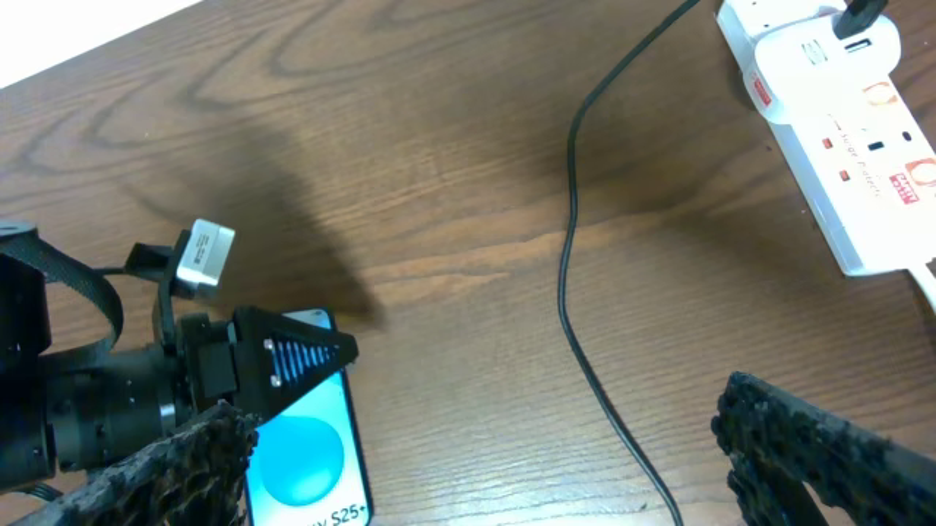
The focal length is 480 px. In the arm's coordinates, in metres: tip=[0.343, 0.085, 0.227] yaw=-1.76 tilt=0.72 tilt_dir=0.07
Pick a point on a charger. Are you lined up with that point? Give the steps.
Charger: at (813, 46)
Going straight down, the gripper lands at: (542, 401)
Error right in the picture ≈ 0.164 m
Error up in the picture ≈ 0.195 m
Picture right, in the arm's axes = (cos(yaw), sin(yaw)) = (cos(-1.76), sin(-1.76)) = (-0.188, -0.982)
Picture up, in the arm's axes = (-sin(yaw), cos(yaw)) = (0.982, -0.188)
Move = error right × picture right + error up × picture up = 0.164 × (-0.188, -0.982) + 0.195 × (0.982, -0.188) = (0.161, -0.198) m
Goal = tip + move = (0.343, 0.085) + (0.161, -0.198) = (0.504, -0.113) m
Distance to move = √(0.161² + (-0.198)²) = 0.255 m
Lined up (within 0.02 m)? 0.255 ≥ 0.02, so no
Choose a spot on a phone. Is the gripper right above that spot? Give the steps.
Phone: at (307, 474)
Going straight down, the gripper lands at: (542, 401)
Error right in the picture ≈ -0.164 m
Error up in the picture ≈ -0.051 m
Picture right, in the arm's axes = (cos(yaw), sin(yaw)) = (cos(-1.76), sin(-1.76)) = (-0.188, -0.982)
Picture up, in the arm's axes = (-sin(yaw), cos(yaw)) = (0.982, -0.188)
Move = error right × picture right + error up × picture up = -0.164 × (-0.188, -0.982) + (-0.051) × (0.982, -0.188) = (-0.019, 0.171) m
Goal = tip + move = (0.343, 0.085) + (-0.019, 0.171) = (0.324, 0.256) m
Distance to move = √((-0.019)² + 0.171²) = 0.172 m
Lined up (within 0.02 m)? 0.172 ≥ 0.02, so no
